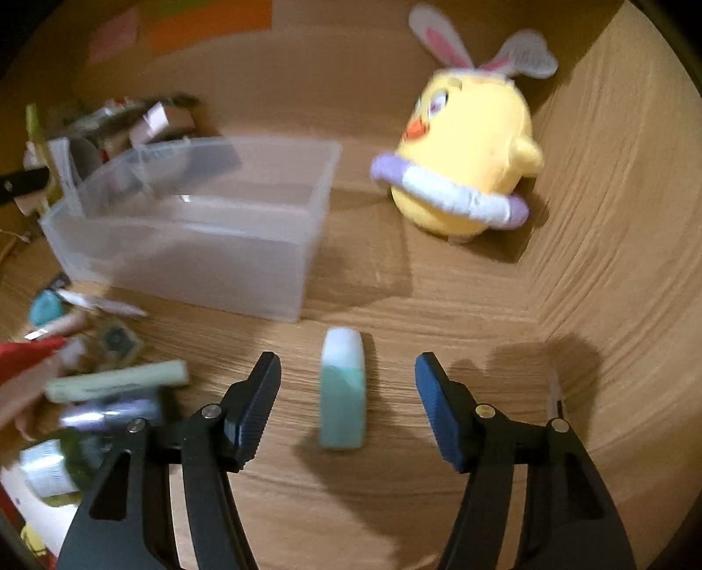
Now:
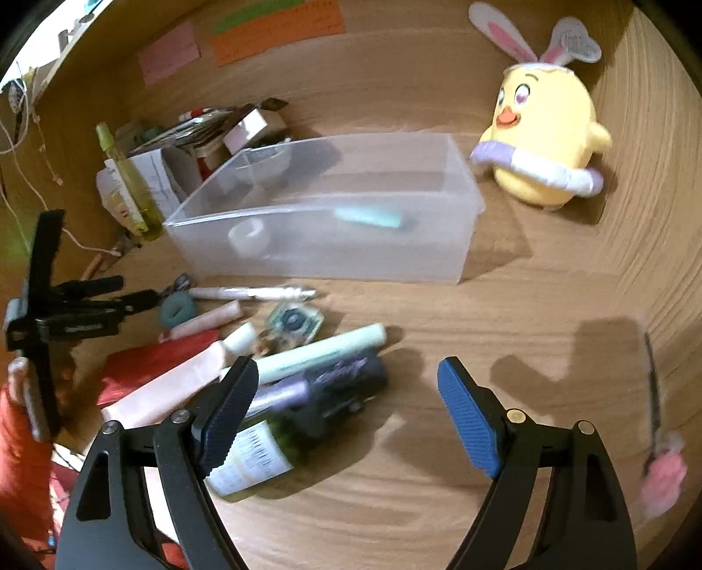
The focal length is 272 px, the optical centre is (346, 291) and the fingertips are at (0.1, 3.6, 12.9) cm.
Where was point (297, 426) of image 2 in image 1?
[86, 453]
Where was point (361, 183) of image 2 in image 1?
[247, 193]
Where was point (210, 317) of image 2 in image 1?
[62, 323]
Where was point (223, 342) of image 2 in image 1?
[61, 352]
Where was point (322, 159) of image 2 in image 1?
[221, 164]
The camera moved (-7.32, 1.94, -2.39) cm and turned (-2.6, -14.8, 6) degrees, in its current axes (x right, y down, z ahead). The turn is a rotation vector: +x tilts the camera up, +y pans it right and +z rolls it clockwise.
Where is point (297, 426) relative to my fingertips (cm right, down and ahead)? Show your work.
In image 1: (86, 453)
Lens distortion: too large to triangulate
Depth by eye ≈ 12.1 cm
Right of the camera ≈ -2.4 cm
Down from the camera ≈ 6.7 cm
Offset = (right, down, depth) - fingertips = (-2.4, 6.7, 12.1) - (0.1, 3.6, 12.9) = (-2.5, 3.1, -0.8) cm
Between the fingers? no
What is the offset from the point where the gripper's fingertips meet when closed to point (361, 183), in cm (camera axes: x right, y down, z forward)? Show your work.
In image 1: (247, 193)
Lens distortion: too large to triangulate
Depth by eye ≈ 31.2 cm
Right of the camera ≈ 1.8 cm
Down from the camera ≈ -13.1 cm
Offset = (right, down, depth) - fingertips = (1.8, -13.1, 31.2) - (0.1, 3.6, 12.9) = (1.7, -16.7, 18.3) cm
Between the fingers? no
